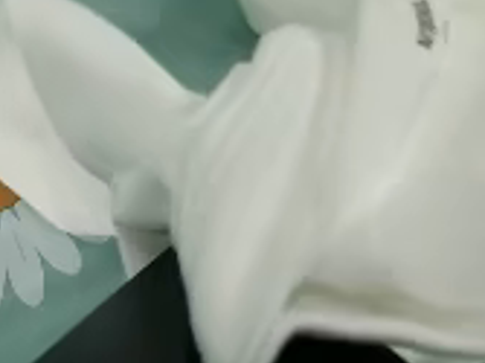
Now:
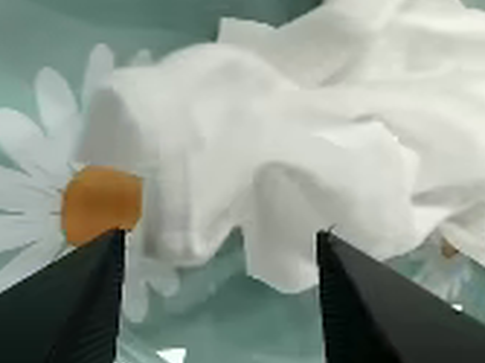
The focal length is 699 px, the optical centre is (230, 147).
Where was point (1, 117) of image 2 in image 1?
out of view
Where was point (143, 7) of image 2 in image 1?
out of view
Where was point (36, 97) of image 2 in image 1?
out of view
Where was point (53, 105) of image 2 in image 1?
out of view
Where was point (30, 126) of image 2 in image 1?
out of view
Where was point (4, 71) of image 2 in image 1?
out of view
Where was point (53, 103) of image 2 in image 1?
out of view
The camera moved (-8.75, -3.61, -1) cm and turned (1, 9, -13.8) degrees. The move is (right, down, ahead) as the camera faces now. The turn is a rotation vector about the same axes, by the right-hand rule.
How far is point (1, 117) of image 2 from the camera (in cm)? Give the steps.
Match in image 1: out of view, so can't triangulate
Depth ≈ 22.7 cm
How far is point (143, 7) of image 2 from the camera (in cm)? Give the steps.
Match in image 1: out of view, so can't triangulate
Depth ≈ 25.8 cm
